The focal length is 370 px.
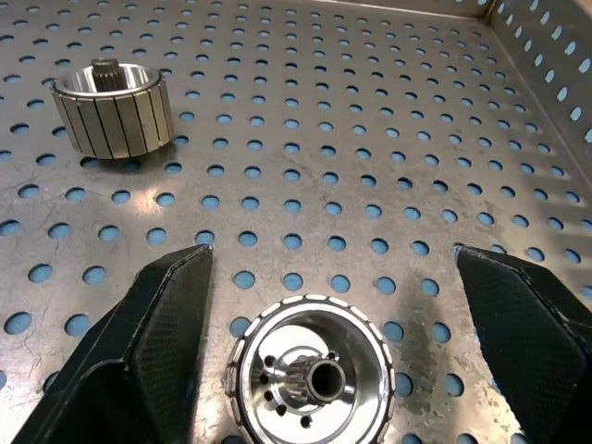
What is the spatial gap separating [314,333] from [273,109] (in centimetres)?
11.0

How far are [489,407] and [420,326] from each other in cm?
2.7

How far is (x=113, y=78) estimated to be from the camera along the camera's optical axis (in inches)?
4.74

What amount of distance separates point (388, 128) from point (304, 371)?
124mm

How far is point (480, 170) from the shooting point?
0.158 m

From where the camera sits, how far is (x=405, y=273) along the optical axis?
0.122 metres

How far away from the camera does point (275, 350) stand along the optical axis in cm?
8.6

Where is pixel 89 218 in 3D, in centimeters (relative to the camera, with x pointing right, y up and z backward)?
(-6.7, 0.2, -12.1)

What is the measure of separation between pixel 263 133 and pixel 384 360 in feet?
0.344

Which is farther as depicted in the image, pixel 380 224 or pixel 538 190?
pixel 538 190

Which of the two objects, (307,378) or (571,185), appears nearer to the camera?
(307,378)

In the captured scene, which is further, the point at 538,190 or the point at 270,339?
the point at 538,190

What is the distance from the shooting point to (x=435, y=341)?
109 millimetres

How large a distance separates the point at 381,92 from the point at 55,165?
0.495 feet

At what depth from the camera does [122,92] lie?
0.114 m

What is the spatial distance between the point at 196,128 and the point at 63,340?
93mm

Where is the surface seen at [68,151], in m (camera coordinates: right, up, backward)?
(-0.084, 0.028, -0.138)

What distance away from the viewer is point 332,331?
0.090 meters

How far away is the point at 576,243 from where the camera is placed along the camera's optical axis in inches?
5.51

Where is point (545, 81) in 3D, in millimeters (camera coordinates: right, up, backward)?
(144, 80, -200)

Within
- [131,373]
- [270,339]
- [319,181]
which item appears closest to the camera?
[131,373]

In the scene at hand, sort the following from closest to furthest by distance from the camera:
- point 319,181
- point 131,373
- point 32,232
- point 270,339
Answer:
point 131,373 < point 270,339 < point 32,232 < point 319,181

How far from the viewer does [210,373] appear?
0.096 m
